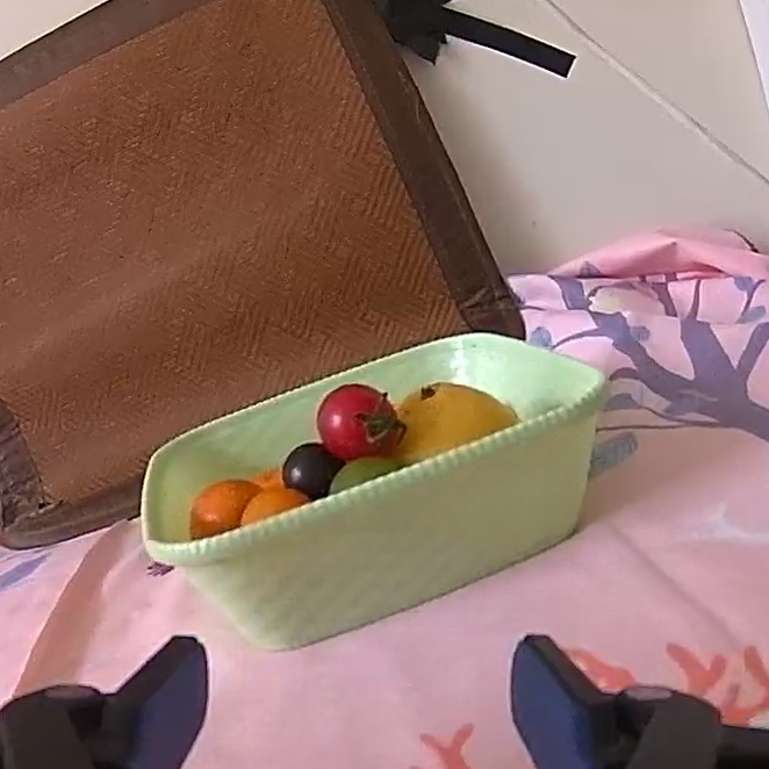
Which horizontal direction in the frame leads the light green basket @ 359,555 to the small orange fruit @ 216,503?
left
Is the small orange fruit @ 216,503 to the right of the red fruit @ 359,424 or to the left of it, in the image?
left
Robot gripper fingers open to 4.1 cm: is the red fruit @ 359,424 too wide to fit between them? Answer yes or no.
no
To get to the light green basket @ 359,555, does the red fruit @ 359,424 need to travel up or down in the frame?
down
